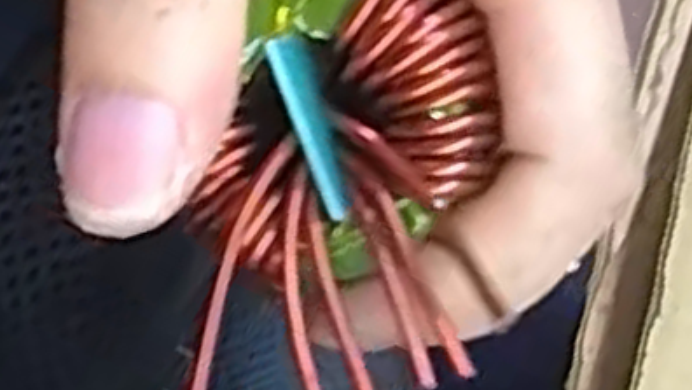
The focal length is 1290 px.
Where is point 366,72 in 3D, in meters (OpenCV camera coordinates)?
(0.003, -0.016, 0.172)

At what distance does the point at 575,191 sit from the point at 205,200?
0.051 m

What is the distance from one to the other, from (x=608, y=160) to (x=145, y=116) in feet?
0.196

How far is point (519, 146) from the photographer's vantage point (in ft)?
0.558

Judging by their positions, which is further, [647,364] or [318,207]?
[647,364]

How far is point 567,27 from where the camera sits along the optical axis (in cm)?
16.8

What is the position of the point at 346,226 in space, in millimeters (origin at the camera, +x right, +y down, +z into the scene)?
(0, 4, 176)

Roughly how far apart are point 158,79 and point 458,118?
0.039 meters

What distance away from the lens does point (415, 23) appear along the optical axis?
171 mm

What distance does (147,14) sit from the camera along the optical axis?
0.538 ft

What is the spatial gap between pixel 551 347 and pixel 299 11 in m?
0.222

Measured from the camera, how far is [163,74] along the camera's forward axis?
165 mm

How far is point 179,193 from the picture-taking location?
165 millimetres

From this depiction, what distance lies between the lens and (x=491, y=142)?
0.564 ft

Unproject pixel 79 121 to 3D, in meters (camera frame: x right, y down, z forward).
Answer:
(-0.033, -0.009, 0.166)

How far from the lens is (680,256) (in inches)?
10.13

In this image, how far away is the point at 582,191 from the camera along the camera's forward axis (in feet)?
0.554

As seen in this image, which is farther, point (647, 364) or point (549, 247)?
point (647, 364)
